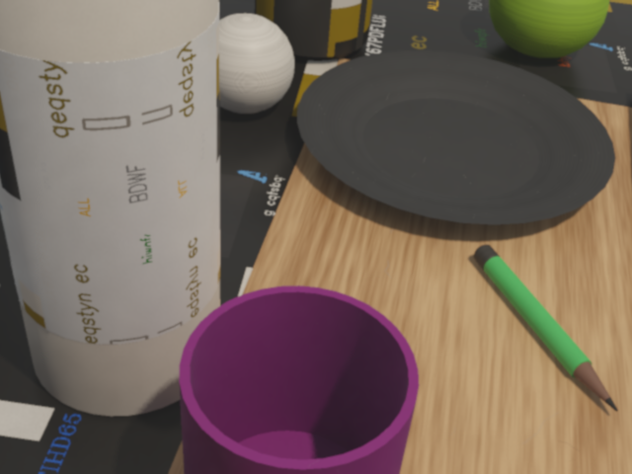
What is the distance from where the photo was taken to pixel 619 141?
0.50 metres

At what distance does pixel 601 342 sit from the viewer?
0.37 m

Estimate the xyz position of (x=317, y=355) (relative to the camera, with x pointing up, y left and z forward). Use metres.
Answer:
(-0.041, -0.001, 0.287)

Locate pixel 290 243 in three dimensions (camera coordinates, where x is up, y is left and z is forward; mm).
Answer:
(-3, 12, 406)

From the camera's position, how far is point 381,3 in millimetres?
633

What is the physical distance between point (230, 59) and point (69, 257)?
0.712ft

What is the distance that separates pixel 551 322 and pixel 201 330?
0.17m

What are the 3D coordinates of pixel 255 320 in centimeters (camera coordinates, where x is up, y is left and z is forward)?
(-2.7, 2.0, 27.3)

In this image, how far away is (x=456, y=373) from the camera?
1.144 feet

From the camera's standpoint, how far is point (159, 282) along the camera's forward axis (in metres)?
0.28

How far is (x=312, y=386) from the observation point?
0.30 m

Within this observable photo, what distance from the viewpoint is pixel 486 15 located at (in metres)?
0.63

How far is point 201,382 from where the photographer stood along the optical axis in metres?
0.27

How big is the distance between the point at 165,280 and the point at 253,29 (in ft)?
0.72

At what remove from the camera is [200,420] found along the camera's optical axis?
0.23m

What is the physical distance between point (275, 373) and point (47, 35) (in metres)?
0.14

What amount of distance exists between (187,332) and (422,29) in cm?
37.0
